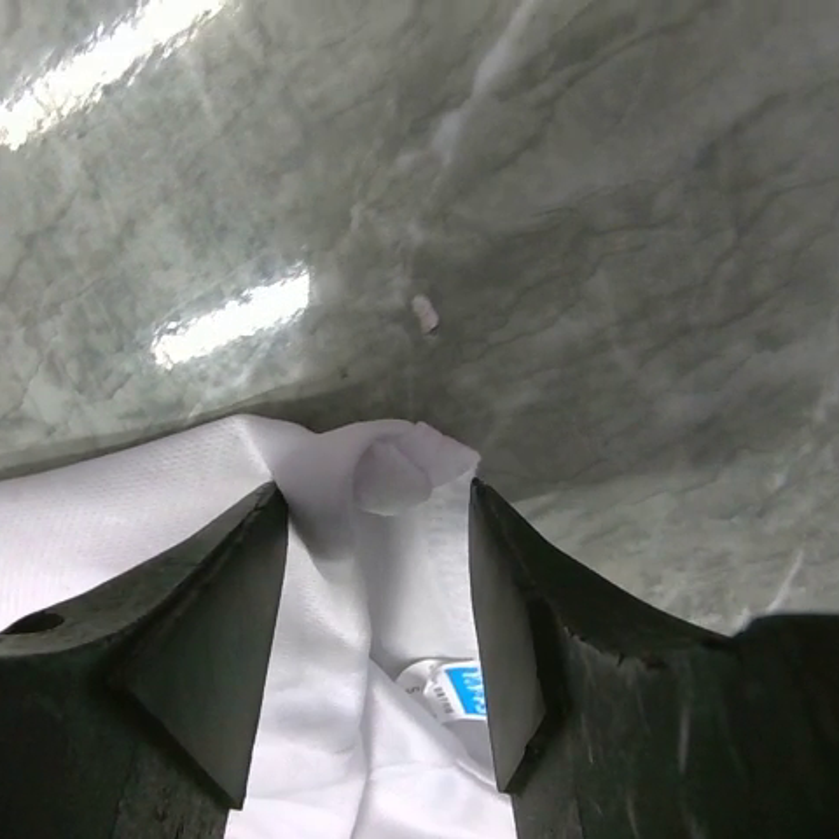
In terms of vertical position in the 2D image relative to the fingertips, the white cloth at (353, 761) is further down.
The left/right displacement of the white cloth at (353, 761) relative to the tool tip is 9 millimetres to the left.
